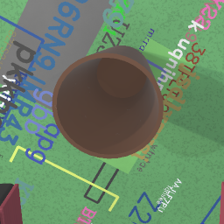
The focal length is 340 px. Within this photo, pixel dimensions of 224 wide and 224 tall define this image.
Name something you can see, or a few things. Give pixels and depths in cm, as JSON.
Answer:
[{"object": "cup", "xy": [108, 103], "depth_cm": 29.5}]

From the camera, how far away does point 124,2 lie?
0.925 feet

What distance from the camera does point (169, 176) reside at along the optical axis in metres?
0.335

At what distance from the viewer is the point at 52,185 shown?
35.5 cm

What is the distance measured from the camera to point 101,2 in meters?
0.285

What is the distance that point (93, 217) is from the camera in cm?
36.2

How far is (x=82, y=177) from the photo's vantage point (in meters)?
0.347

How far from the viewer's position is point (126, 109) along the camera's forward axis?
286mm

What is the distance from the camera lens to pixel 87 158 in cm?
34.0
